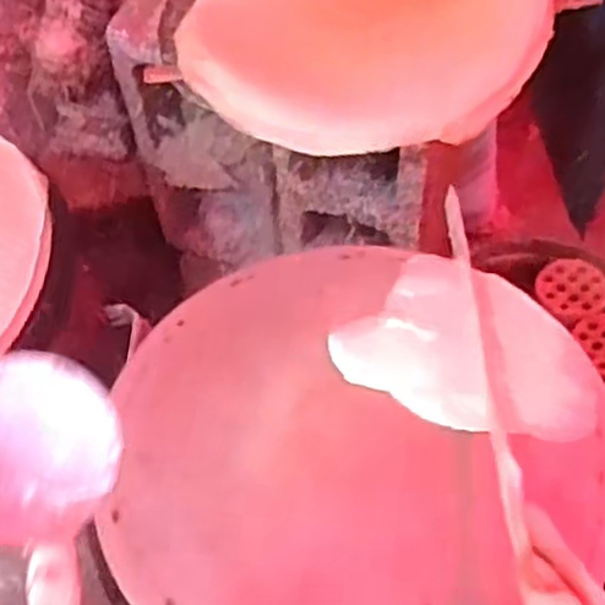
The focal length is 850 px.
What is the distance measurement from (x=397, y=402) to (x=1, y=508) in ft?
0.936

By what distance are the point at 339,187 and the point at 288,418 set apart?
493 millimetres

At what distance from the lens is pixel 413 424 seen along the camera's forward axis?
59.3 centimetres

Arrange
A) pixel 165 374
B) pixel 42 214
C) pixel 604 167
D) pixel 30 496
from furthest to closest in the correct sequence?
pixel 604 167 → pixel 42 214 → pixel 165 374 → pixel 30 496

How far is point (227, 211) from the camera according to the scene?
119.7cm

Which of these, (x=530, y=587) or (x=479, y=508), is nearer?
(x=530, y=587)

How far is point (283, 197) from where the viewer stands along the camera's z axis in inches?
42.86

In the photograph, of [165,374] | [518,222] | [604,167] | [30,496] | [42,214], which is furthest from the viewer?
[518,222]

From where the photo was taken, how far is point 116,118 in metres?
1.173

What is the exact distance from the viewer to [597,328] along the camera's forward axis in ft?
3.703

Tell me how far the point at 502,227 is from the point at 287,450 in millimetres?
1295

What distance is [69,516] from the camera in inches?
17.47

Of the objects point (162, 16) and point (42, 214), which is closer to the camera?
point (42, 214)

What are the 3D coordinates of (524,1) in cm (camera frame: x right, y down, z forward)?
(22.3, -30.0, 88.1)

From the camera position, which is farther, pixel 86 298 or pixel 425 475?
pixel 86 298

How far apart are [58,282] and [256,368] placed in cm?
20.2

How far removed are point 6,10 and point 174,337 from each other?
639 millimetres

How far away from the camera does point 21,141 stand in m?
1.196

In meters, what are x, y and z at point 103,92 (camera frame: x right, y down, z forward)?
(-0.266, -0.278, 1.161)

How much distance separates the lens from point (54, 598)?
39.2 centimetres

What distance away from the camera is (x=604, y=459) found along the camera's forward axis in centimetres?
58.0

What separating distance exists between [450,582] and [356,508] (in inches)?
3.06

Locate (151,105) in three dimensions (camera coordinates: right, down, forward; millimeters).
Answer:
(-188, -243, 1081)
